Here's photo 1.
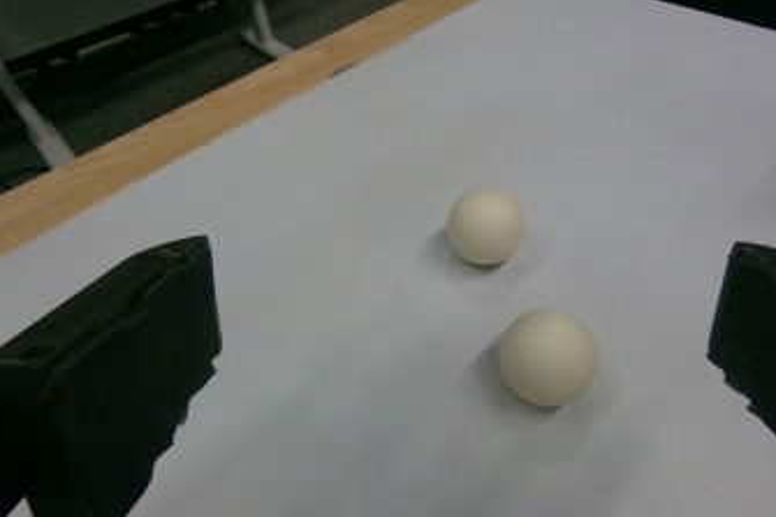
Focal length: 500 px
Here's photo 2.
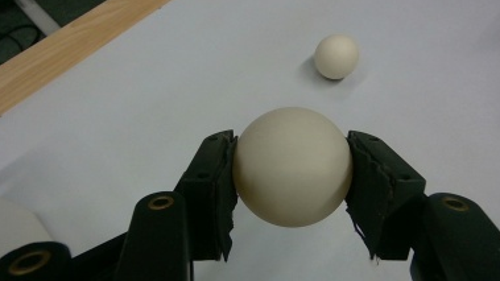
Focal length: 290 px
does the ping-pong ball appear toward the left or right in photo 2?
right
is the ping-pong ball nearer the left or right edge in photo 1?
right
